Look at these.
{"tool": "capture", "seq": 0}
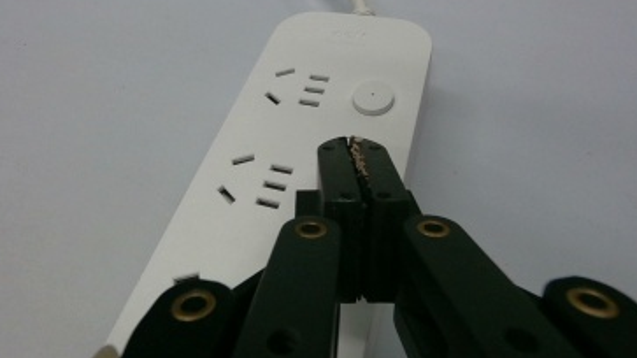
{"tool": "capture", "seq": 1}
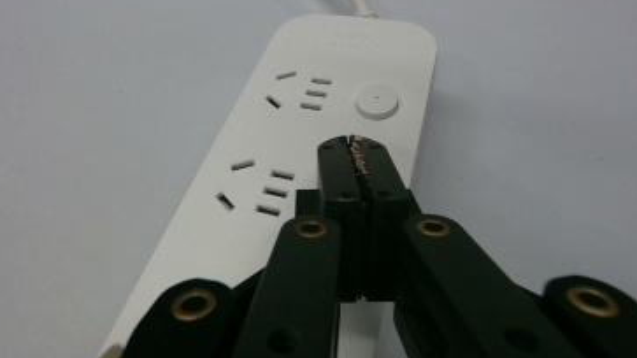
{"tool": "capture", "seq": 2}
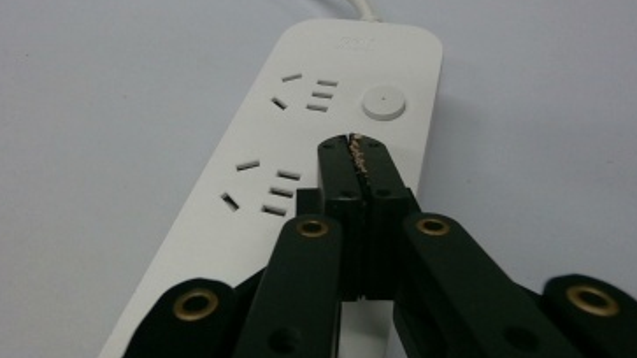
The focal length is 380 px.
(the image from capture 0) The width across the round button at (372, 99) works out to 1.5 centimeters.
